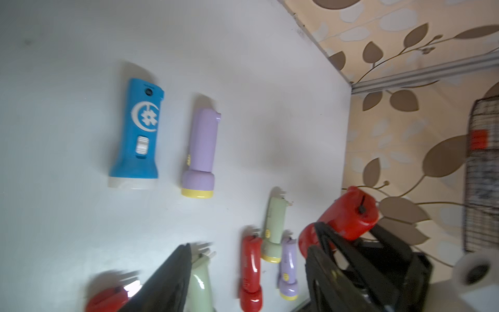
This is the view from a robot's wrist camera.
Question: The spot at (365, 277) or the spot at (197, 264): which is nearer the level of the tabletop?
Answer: spot at (197, 264)

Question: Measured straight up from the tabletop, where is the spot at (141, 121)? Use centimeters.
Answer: 3.4

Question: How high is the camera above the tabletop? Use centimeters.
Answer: 25.9

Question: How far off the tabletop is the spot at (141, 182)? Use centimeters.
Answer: 4.4

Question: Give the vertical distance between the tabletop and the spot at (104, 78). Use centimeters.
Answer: 0.0

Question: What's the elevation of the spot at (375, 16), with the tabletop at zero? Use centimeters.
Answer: 13.0

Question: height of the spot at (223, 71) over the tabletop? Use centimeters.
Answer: 0.0

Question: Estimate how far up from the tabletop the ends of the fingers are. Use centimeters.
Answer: 19.0

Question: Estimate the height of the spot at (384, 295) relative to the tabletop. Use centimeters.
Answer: 22.8

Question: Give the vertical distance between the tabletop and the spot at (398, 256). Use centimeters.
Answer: 23.0

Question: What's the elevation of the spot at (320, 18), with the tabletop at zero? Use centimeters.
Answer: 2.9

